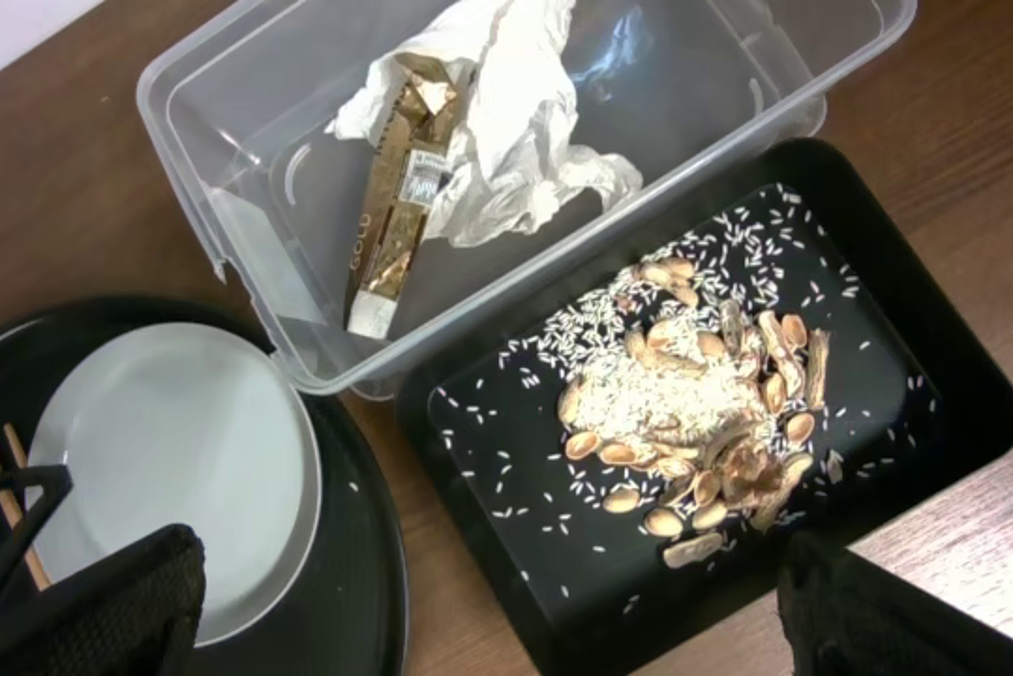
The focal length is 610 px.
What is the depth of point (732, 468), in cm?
31.9
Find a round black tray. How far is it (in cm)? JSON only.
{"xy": [332, 629], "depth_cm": 35.2}
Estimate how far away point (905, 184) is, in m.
0.346
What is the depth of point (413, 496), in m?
0.358
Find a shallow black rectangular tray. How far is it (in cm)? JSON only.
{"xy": [603, 609], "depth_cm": 33.7}
